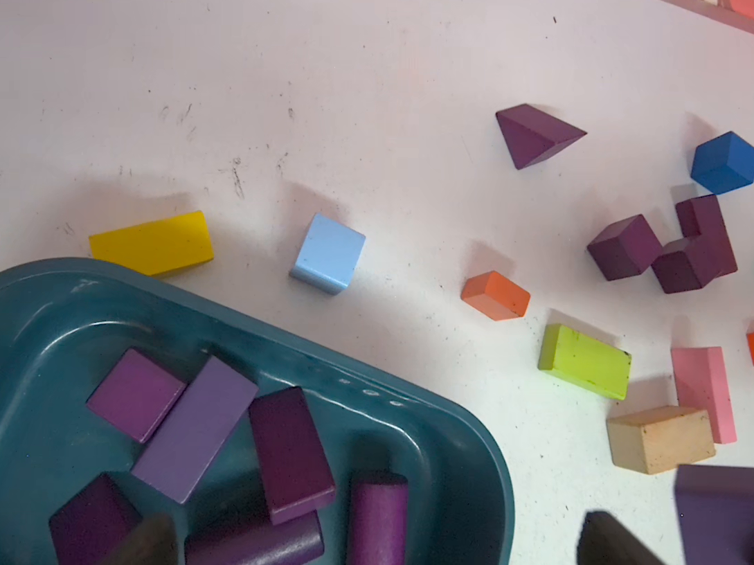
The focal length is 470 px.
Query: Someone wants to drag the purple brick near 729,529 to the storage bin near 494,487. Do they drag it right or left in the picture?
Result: left
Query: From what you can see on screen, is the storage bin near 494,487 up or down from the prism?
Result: down
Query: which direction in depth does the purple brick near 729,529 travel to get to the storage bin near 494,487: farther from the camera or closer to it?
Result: farther
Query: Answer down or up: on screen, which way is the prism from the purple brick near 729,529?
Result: up
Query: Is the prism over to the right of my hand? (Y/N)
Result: Y.
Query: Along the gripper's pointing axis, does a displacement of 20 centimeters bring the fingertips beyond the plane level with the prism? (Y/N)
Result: N.
